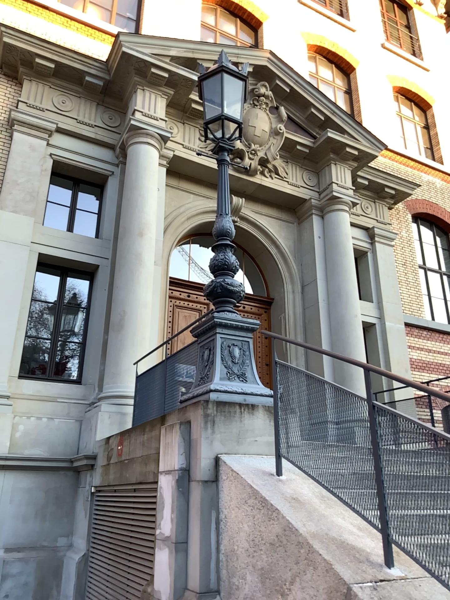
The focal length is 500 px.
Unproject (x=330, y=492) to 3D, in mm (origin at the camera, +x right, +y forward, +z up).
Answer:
(626, 2924, -1168)

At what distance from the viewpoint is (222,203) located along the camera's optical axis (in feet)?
15.4

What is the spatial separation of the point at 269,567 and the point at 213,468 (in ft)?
2.76

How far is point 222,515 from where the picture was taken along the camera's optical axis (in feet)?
10.9

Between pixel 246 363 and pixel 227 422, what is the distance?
2.00 feet

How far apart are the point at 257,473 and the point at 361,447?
83cm

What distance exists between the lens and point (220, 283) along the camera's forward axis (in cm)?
453

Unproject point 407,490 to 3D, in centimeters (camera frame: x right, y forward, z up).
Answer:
(85, 231, -91)

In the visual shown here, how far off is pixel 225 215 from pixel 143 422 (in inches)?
82.9

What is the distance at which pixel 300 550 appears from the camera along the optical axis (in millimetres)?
2545

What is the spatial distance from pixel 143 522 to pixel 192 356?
1421mm

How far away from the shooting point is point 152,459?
402 cm

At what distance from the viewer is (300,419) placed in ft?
10.8

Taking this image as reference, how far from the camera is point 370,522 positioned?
100 inches

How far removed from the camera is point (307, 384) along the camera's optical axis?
3277 mm

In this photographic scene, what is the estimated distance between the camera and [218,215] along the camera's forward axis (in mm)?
4711

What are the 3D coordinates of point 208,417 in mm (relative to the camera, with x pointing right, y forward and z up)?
(-114, 3674, -913)
